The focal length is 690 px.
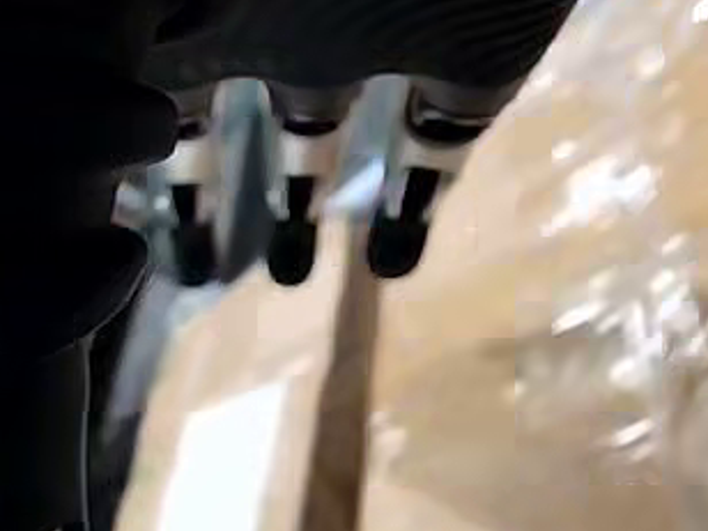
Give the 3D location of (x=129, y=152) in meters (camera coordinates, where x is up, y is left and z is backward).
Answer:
(0.011, 0.022, -0.069)

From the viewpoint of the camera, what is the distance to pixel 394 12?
10.0 centimetres

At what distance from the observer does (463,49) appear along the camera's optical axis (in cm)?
11.4

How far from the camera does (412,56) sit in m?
0.111

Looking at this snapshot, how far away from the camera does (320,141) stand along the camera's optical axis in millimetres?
163

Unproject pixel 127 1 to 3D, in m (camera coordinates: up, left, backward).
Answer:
(0.022, 0.019, -0.062)

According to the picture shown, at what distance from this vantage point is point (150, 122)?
71mm

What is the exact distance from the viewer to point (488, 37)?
113 millimetres

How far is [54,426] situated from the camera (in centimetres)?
6.8

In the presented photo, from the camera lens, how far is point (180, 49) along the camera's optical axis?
0.298ft

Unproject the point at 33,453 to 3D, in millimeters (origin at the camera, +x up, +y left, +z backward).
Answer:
(-19, 33, -66)

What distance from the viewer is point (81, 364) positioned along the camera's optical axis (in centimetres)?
7.0
